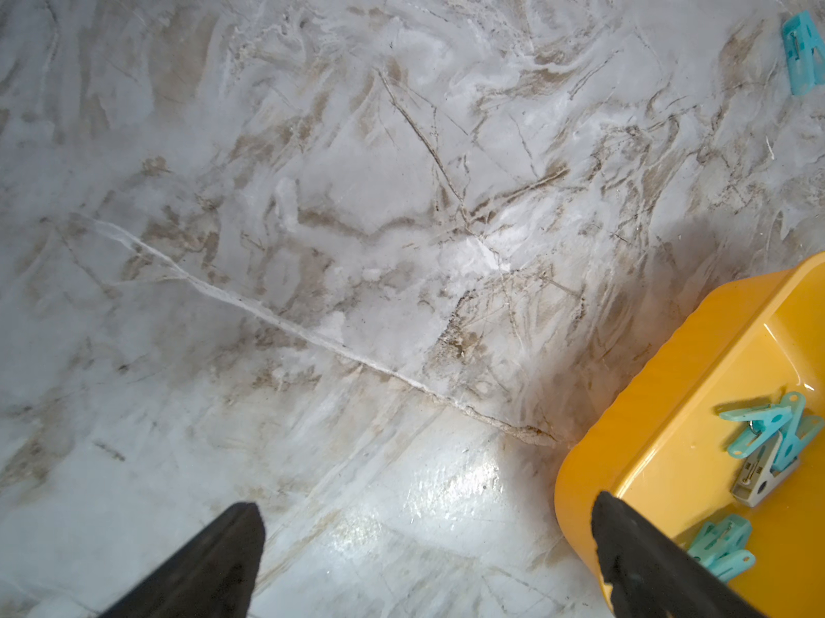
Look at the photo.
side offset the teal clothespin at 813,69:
Right 30 centimetres
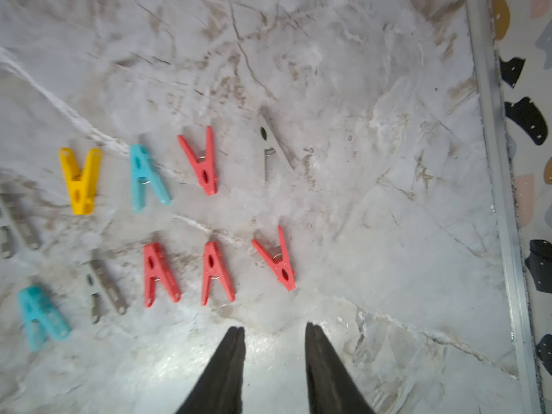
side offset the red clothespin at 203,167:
Left 6 centimetres
